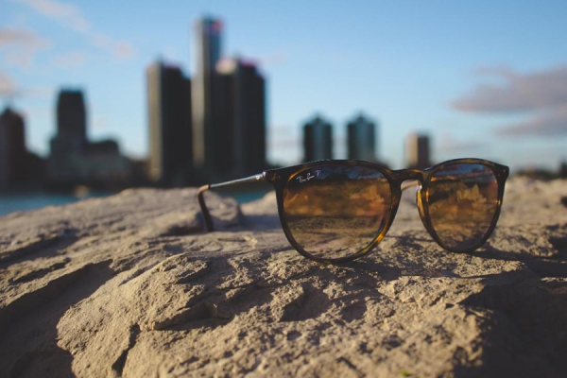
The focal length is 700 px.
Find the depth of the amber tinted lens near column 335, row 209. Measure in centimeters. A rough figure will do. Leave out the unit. 38
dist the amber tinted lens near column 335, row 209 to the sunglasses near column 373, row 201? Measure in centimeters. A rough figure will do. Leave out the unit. 2
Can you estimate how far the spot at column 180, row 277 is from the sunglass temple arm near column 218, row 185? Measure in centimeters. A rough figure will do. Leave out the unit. 11
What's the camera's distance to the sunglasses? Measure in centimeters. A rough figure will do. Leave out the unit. 39
